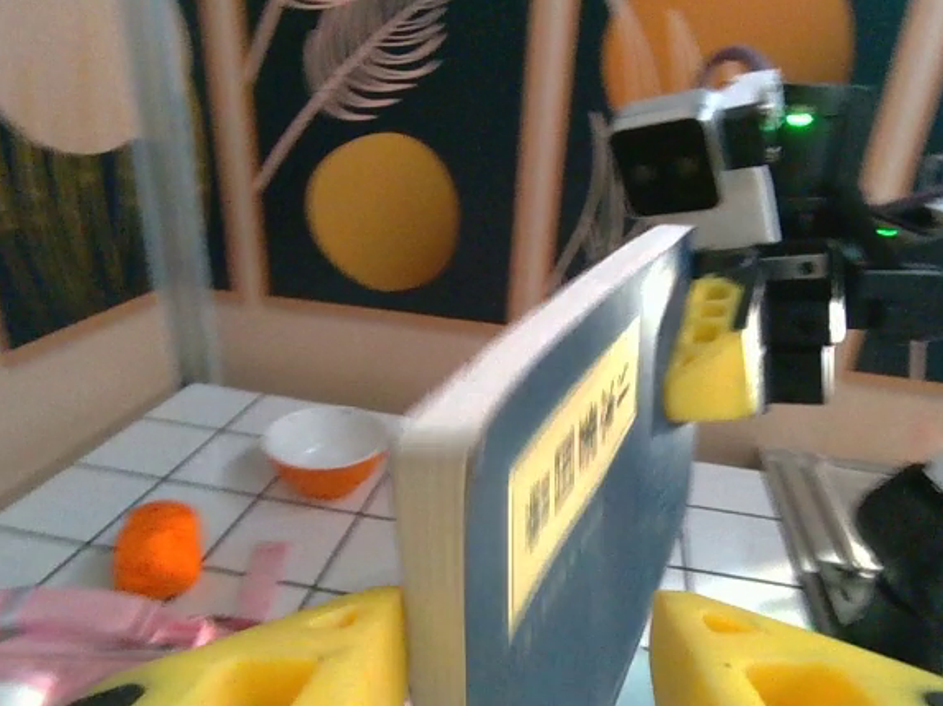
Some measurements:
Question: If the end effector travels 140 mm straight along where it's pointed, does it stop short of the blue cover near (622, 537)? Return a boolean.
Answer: false

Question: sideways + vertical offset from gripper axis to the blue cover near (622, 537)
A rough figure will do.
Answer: 27 mm right and 44 mm down

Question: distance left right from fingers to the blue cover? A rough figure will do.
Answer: 27 mm right

